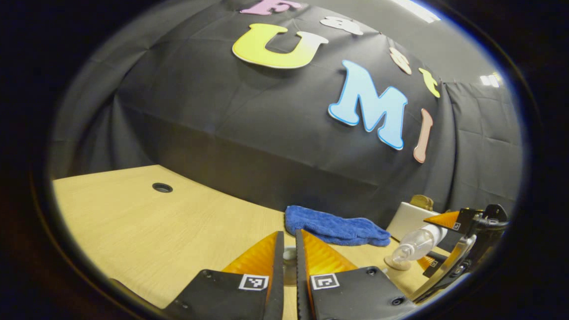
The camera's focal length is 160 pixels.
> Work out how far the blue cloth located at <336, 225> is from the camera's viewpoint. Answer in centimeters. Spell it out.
thirty-eight centimetres
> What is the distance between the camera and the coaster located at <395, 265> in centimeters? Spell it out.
twenty-two centimetres
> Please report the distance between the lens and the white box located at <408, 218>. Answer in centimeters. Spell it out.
forty-one centimetres
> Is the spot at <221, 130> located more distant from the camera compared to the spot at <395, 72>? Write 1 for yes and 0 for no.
0
